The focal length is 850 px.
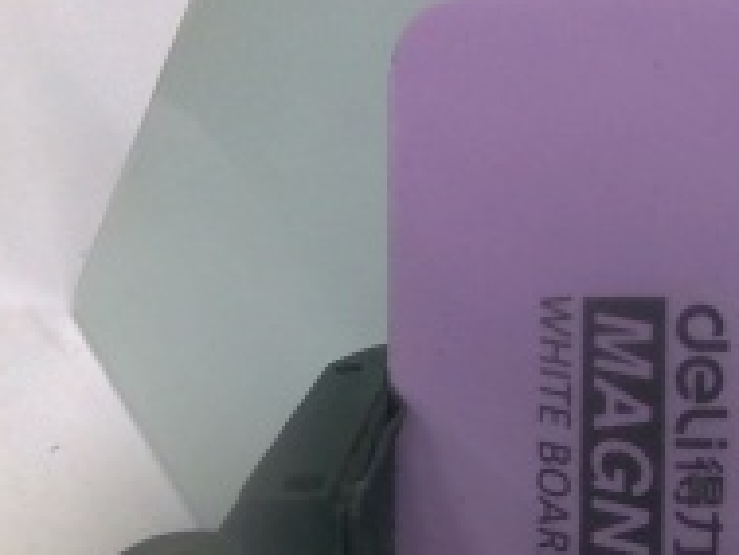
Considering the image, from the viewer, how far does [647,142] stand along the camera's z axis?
7.6 cm

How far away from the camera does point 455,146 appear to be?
0.083m

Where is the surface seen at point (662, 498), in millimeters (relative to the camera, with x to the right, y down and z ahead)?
(26, 20, 71)

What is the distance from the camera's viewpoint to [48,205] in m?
0.286

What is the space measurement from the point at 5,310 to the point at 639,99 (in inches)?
8.45

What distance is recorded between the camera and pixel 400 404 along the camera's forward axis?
0.266 ft

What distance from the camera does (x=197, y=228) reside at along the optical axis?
211 mm

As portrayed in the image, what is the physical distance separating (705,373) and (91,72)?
1.018 ft

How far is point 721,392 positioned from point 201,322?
15.4 centimetres

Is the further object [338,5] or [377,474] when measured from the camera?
[338,5]

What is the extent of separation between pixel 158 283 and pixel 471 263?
0.154m

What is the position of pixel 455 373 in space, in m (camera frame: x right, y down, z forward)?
(0.008, 0.009, 0.079)

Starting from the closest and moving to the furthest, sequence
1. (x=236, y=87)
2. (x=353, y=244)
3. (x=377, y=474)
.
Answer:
(x=377, y=474), (x=353, y=244), (x=236, y=87)

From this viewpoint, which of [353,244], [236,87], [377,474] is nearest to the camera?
[377,474]

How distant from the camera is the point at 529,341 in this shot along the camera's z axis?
77 mm

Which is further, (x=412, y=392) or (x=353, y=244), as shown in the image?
(x=353, y=244)

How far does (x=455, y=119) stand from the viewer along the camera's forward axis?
0.083m

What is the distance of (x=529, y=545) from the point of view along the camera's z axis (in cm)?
7.4

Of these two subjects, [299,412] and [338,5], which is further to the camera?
[338,5]

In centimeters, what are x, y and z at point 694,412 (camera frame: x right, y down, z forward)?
(2.9, 1.2, 7.1)

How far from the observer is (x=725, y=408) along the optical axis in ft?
0.232

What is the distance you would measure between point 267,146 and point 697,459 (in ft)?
0.454

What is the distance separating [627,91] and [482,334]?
0.026m
